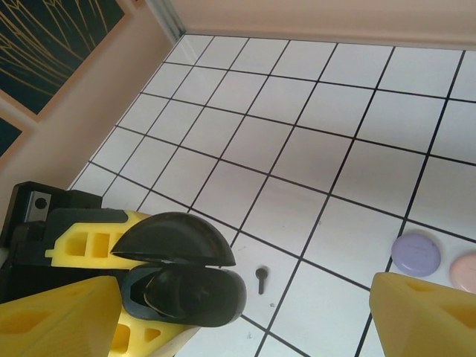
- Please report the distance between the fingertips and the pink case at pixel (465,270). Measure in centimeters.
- 33cm
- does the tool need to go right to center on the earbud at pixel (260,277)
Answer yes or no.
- yes
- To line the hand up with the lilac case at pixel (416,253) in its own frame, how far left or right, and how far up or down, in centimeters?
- right by 20cm and down by 15cm
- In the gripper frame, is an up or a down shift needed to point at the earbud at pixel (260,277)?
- down
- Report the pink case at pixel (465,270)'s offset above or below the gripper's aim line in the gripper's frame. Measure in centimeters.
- down by 15cm
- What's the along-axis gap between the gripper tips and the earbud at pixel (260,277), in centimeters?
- 23cm
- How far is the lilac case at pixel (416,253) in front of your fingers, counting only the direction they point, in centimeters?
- 19cm
